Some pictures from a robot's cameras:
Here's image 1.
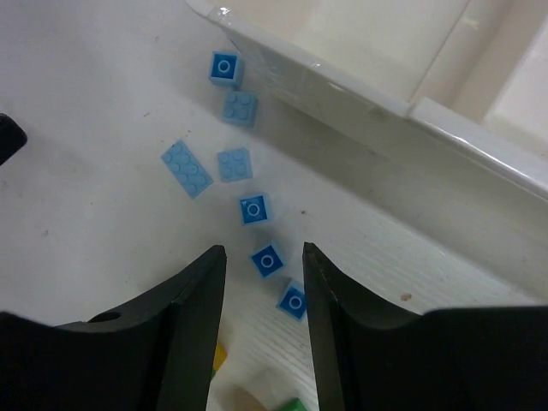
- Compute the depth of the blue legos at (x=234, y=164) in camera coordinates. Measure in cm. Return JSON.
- {"result_cm": 18.9}
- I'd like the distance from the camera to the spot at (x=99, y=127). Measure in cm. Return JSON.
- {"result_cm": 20.7}
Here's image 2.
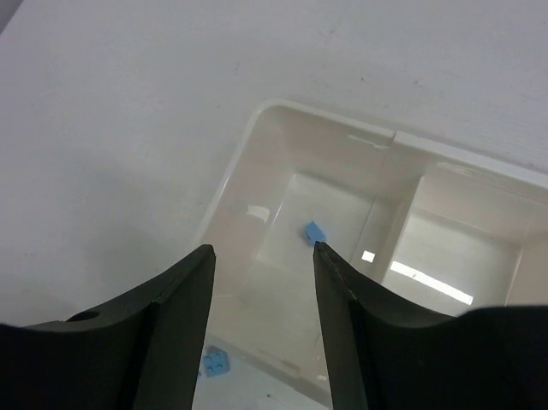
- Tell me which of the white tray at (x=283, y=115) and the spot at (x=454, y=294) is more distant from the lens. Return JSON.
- {"result": "spot at (x=454, y=294)"}
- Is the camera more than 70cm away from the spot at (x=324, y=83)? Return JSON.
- {"result": false}
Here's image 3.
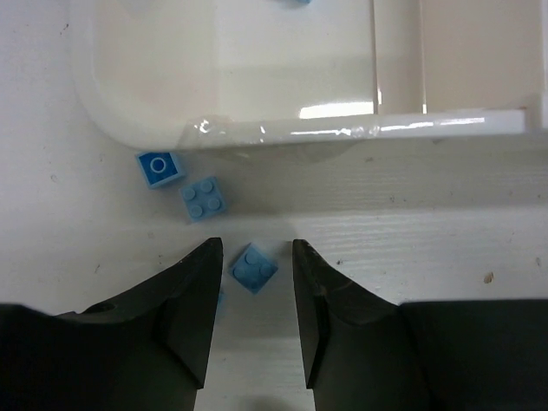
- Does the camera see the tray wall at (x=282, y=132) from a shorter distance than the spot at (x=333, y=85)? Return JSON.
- {"result": true}
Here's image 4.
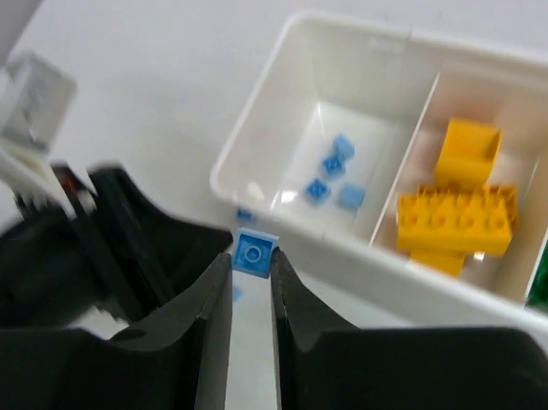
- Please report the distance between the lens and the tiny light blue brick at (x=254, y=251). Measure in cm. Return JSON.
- {"result_cm": 14.6}
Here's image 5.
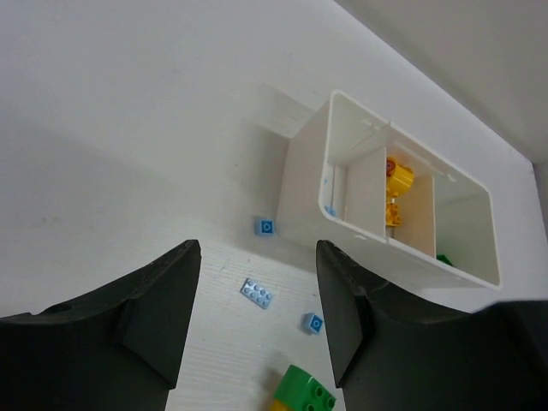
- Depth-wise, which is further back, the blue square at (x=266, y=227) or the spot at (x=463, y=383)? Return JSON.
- {"result": "blue square at (x=266, y=227)"}
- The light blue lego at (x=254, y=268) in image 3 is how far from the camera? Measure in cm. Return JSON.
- {"result_cm": 15.0}
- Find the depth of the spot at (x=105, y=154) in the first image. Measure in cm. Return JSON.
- {"result_cm": 20.6}
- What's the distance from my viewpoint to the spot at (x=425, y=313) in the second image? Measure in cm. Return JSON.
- {"result_cm": 7.3}
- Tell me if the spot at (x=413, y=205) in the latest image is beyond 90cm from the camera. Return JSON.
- {"result": false}
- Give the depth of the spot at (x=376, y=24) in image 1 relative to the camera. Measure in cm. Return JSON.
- {"result_cm": 17.8}
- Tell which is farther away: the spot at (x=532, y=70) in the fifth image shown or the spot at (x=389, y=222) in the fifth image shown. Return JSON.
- {"result": "spot at (x=532, y=70) in the fifth image shown"}
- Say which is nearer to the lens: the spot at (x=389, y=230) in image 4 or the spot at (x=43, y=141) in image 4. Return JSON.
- {"result": "spot at (x=43, y=141) in image 4"}
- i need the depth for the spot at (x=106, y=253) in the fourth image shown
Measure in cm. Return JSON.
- {"result_cm": 19.2}
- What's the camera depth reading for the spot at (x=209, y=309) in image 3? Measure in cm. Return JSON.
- {"result_cm": 11.7}
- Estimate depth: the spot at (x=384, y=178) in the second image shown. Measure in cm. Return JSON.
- {"result_cm": 22.6}
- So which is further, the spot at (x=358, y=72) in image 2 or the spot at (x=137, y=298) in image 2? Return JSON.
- {"result": "spot at (x=358, y=72) in image 2"}
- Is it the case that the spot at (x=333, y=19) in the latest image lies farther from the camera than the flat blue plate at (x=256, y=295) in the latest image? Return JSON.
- {"result": true}
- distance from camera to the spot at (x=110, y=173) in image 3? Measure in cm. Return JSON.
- {"result_cm": 15.2}
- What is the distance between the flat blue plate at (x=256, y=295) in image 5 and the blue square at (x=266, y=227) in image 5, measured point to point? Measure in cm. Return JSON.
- {"result_cm": 6.8}
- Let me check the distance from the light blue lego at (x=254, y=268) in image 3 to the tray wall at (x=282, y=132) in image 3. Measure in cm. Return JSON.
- {"result_cm": 9.8}
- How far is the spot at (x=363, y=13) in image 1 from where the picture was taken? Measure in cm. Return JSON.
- {"result_cm": 17.9}
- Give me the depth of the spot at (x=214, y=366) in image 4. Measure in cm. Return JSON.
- {"result_cm": 8.3}
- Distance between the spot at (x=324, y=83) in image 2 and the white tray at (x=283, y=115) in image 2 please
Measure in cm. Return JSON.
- {"result_cm": 11.4}
